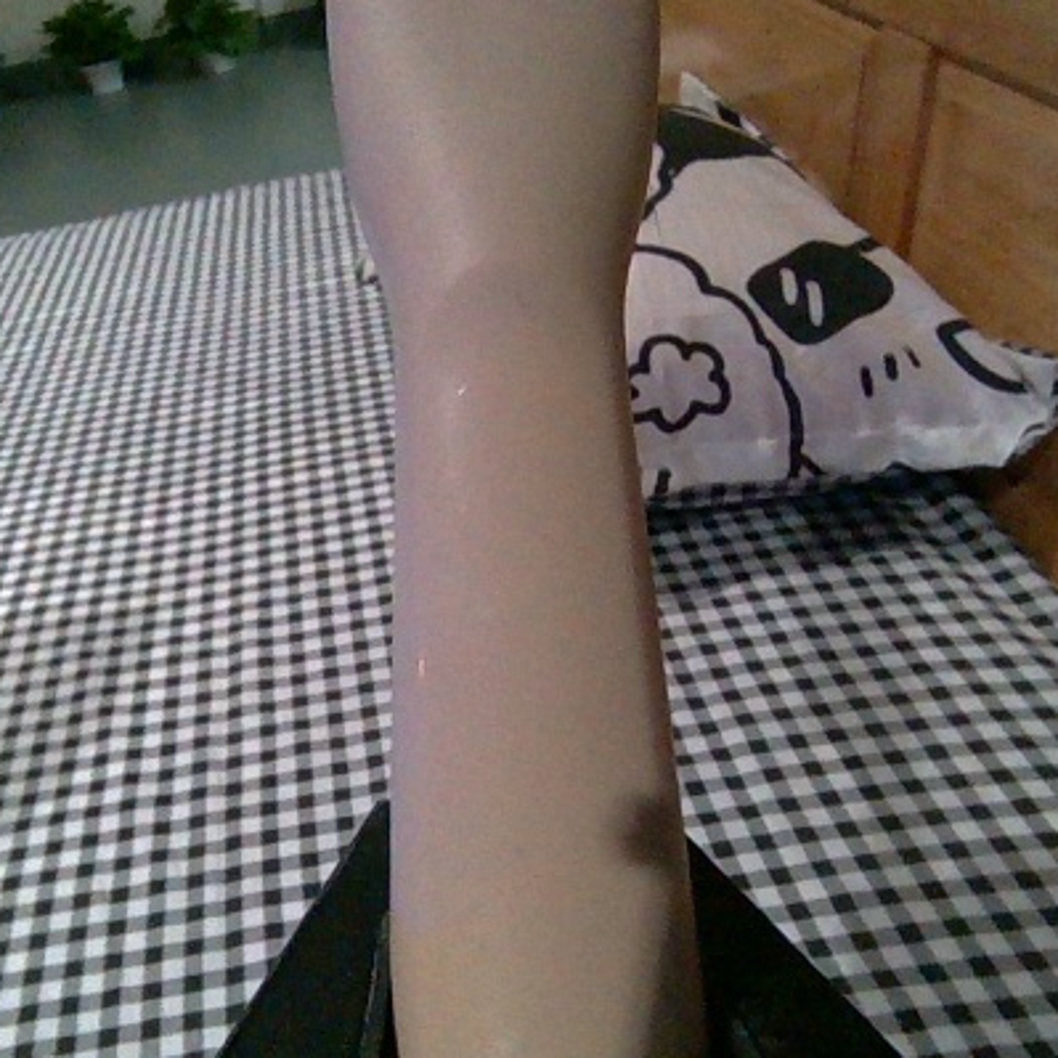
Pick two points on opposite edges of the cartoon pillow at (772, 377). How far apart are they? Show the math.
Actual size ≈ 20.8 cm
Edge pixels: (679, 497), (877, 244)
Apparent size = √((877 - 679)² + (497 - 244)²) = 321 px
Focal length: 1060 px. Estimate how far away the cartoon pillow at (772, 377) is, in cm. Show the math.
Distance from the camera = focal length × actual size / apparent size = 1060 × 20.8 / 321 = 68.7 cm
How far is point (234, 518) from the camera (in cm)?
81.9
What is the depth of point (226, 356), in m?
1.019
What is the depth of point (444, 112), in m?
0.108
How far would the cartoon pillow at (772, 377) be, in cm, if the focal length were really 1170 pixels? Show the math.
Distance from the camera = focal length × actual size / apparent size = 1170 × 20.8 / 321 = 75.8 cm
